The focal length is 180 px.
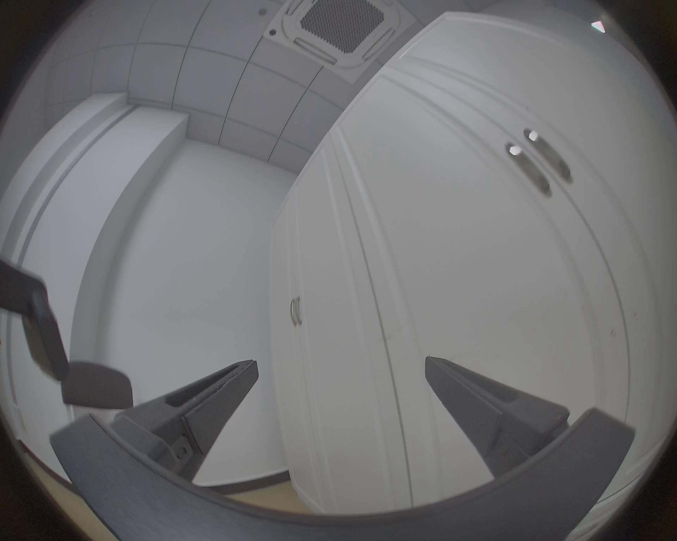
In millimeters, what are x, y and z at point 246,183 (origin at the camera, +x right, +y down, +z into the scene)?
(-900, -867, 1568)

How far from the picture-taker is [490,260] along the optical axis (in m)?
0.22

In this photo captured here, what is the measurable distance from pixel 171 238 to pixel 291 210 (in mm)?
898

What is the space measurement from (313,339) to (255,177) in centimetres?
178.3

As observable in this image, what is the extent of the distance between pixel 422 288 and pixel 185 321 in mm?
1226

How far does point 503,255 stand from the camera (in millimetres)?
208

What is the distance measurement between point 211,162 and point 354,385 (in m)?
2.12

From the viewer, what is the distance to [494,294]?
0.21m

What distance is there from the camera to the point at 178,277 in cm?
93.0

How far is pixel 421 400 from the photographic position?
27.2cm

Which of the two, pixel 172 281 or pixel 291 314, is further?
pixel 172 281

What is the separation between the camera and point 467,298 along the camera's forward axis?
0.25 metres

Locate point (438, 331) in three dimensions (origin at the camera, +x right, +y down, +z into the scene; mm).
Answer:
(169, 100, 278)

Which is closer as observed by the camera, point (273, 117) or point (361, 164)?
point (361, 164)

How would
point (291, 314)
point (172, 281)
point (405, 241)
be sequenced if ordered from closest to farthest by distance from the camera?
point (405, 241) → point (291, 314) → point (172, 281)

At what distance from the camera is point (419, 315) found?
1.026 feet

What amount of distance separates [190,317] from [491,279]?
4.360 feet

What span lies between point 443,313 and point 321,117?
2.02 metres

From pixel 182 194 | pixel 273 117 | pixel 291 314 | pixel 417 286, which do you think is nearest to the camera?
pixel 417 286

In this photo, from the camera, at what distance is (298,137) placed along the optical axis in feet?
5.38

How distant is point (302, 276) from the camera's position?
728 millimetres

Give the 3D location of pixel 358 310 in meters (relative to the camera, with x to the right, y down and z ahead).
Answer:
(0.049, 0.096, 0.445)

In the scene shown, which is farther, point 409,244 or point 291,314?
point 291,314
